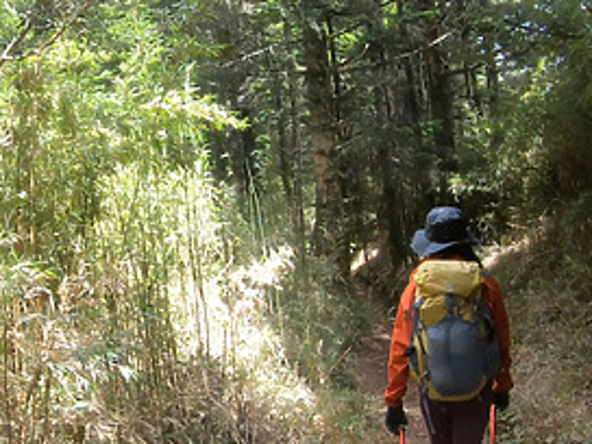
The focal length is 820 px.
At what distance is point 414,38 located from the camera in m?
13.9

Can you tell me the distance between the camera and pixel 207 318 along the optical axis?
4.93 meters

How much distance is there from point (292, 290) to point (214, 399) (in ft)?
15.3

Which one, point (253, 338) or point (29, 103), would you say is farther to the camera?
point (253, 338)

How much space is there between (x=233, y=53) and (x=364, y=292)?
4.38 m

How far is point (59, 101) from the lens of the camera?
3.83 meters

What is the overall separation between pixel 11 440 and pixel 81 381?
317 mm

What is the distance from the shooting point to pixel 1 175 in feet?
11.9

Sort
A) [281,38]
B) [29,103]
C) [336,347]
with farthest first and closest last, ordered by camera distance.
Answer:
[281,38] > [336,347] > [29,103]

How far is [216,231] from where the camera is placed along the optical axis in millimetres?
6414

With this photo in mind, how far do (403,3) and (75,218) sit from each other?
11981 millimetres

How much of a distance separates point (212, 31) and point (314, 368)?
19.1 ft

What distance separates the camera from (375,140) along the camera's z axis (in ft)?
43.6

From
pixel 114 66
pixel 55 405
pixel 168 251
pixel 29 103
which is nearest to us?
pixel 55 405

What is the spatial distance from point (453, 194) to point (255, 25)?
13.9 feet

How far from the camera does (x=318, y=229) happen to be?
11540mm

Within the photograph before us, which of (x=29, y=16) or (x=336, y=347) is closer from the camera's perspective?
(x=29, y=16)

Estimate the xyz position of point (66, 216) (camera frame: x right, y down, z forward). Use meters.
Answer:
(-1.13, -0.03, 3.92)

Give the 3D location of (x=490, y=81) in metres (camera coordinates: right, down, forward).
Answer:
(4.18, -3.06, 18.54)

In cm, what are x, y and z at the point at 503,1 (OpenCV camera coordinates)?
(202, -219, 844)

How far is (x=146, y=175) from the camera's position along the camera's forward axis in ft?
15.1

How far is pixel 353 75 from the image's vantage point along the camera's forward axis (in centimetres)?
1590

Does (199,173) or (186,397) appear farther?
(199,173)
